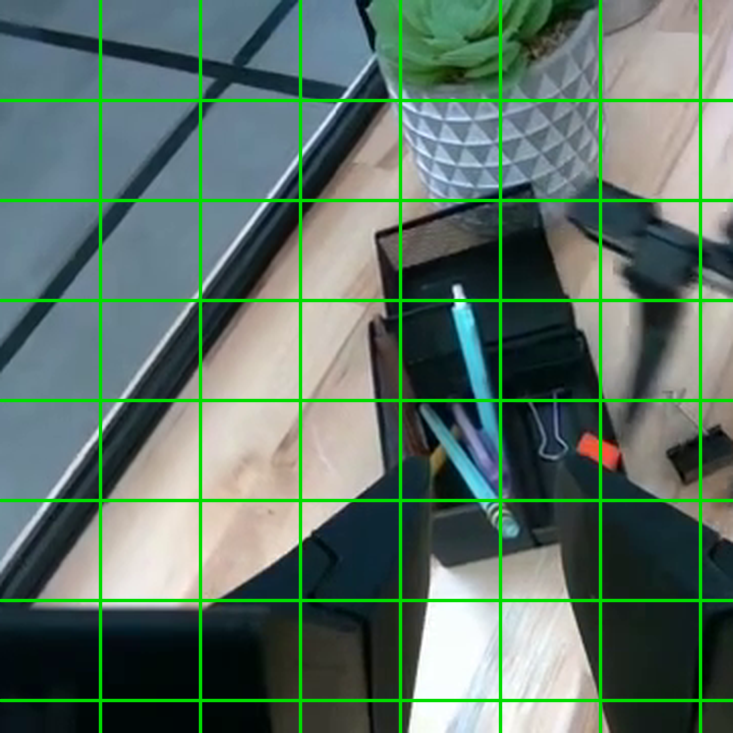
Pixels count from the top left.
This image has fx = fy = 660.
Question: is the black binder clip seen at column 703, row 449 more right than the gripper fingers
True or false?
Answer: true

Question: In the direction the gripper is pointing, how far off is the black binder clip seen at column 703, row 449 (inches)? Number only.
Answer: 8.6

